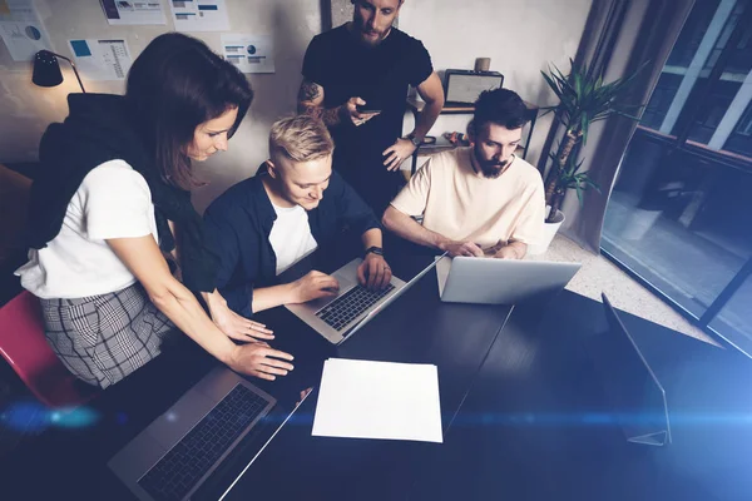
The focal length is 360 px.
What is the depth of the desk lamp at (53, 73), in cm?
207.8
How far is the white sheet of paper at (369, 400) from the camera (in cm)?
90.9
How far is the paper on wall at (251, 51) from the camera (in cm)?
255.3
